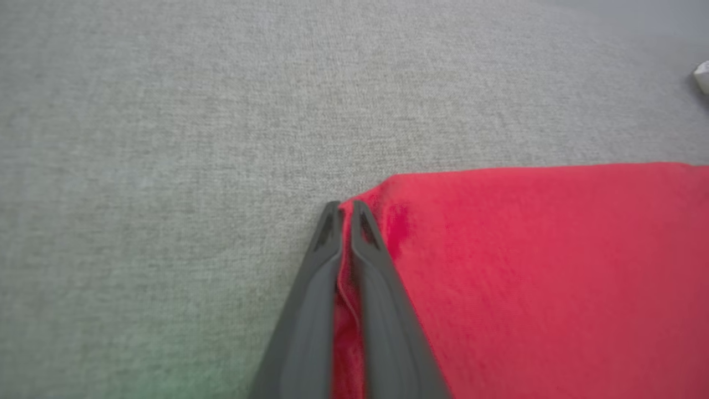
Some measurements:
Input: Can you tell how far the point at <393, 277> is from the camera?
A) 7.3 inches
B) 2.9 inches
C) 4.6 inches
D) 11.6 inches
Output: B)
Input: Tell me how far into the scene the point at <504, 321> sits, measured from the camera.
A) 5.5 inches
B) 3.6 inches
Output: B)
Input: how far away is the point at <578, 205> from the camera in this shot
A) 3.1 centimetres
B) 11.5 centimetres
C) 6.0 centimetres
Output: B)
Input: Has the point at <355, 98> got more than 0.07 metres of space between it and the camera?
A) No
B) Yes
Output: B)
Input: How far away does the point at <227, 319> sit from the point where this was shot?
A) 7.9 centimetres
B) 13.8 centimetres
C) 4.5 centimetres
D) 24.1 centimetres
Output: A)
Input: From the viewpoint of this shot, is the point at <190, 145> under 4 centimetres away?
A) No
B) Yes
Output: A)
